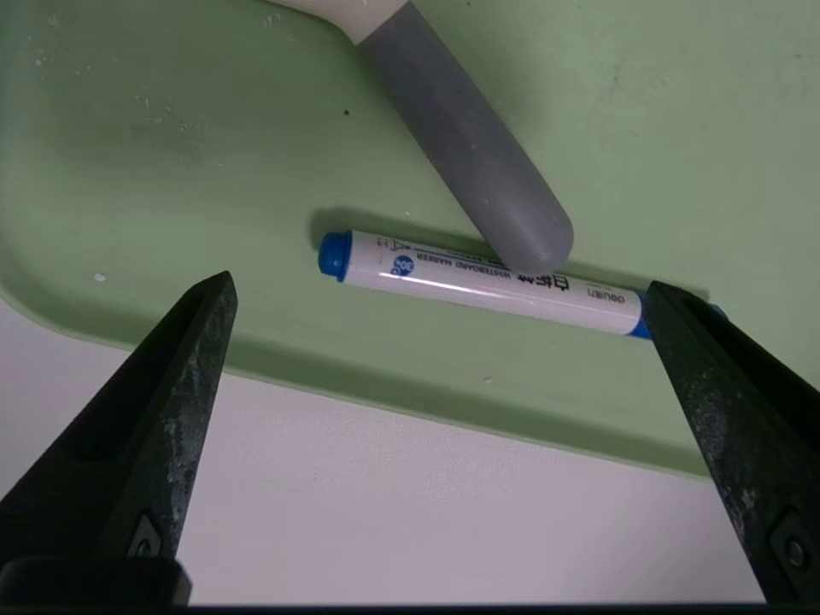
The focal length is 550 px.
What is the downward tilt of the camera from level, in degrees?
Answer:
60°
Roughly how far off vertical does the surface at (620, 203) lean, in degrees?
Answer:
90°
